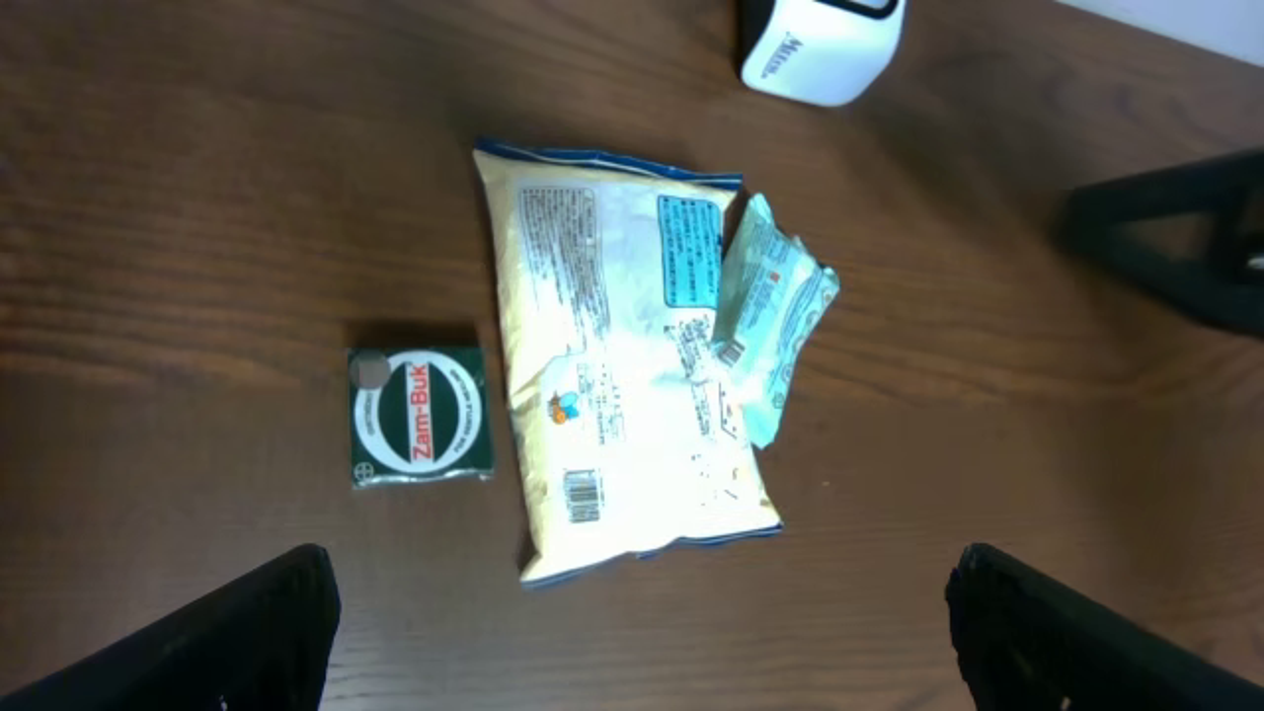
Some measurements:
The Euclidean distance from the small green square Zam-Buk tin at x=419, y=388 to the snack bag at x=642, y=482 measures eleven centimetres.
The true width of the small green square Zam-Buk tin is six centimetres.
